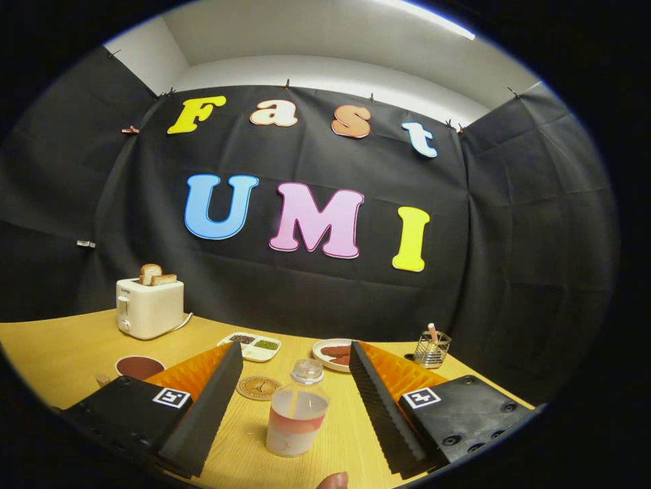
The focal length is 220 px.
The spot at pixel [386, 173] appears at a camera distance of 0.880 metres.
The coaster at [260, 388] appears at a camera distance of 0.294 metres.
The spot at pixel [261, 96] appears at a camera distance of 0.889 metres.
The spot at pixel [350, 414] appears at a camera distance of 0.255 metres.
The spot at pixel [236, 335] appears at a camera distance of 0.490 metres.
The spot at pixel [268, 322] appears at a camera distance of 0.747 metres.
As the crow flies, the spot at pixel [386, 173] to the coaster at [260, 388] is 0.937 metres.
